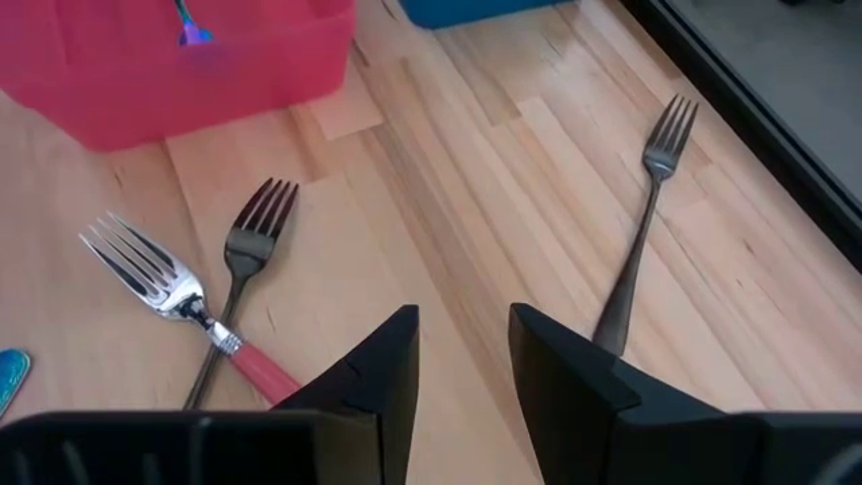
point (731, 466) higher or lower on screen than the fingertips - Lower.
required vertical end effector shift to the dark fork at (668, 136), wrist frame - Up by 1.8 cm.
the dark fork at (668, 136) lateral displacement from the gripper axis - Right by 16.9 cm.
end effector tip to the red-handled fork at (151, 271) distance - 20.4 cm.
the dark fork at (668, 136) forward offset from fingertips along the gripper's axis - 23.6 cm.
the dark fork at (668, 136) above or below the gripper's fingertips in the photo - Above.
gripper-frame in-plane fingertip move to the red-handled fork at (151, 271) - Left by 16.1 cm, then down by 4.0 cm.
